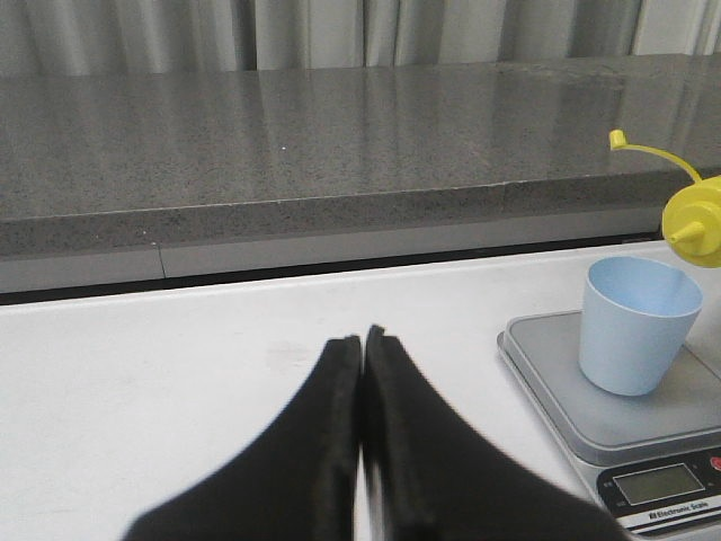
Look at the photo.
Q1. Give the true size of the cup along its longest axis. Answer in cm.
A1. 10.0cm

